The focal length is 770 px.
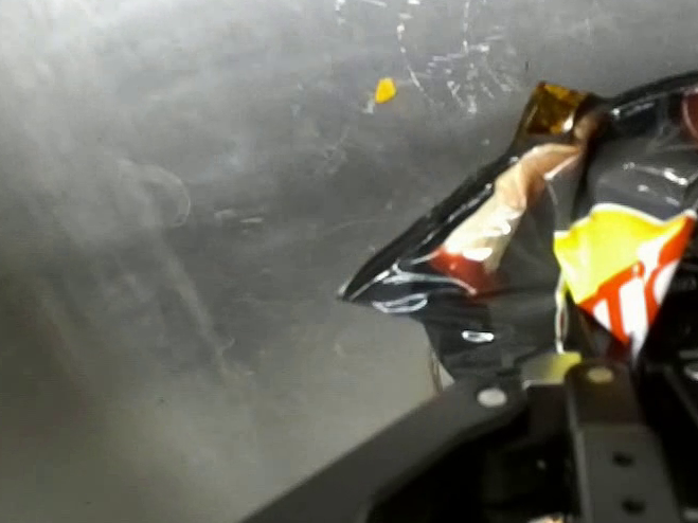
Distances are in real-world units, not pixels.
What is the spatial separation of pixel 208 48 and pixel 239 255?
7.5cm

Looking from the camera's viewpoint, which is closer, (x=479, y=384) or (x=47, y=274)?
(x=479, y=384)

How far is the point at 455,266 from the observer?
15.6 cm

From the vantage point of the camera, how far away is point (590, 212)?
14.0 cm

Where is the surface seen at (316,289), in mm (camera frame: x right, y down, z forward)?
(-12, 10, 294)

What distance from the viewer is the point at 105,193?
295mm

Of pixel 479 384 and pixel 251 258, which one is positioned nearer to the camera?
pixel 479 384

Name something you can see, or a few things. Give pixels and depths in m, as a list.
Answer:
- black packet [650, 180]: 0.134 m
- tiny yellow crumb [386, 90]: 0.253 m

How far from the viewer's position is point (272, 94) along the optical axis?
0.26 m

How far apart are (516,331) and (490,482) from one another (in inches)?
1.87

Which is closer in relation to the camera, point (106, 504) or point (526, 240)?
point (526, 240)

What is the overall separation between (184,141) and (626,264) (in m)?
0.18

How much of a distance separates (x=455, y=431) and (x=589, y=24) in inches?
6.32

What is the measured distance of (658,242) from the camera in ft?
0.43

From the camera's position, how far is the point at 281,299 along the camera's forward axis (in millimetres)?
299

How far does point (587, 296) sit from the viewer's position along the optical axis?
13.9cm

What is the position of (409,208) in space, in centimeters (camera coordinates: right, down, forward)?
(2.1, -1.9, 27.0)

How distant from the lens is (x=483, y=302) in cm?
15.7
